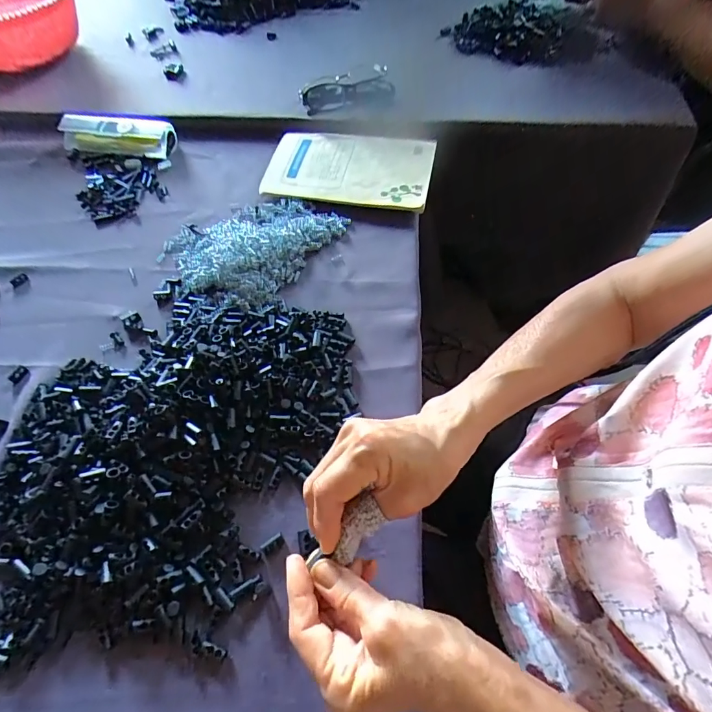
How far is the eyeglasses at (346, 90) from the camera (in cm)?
59.5
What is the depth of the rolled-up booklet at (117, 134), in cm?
59.7
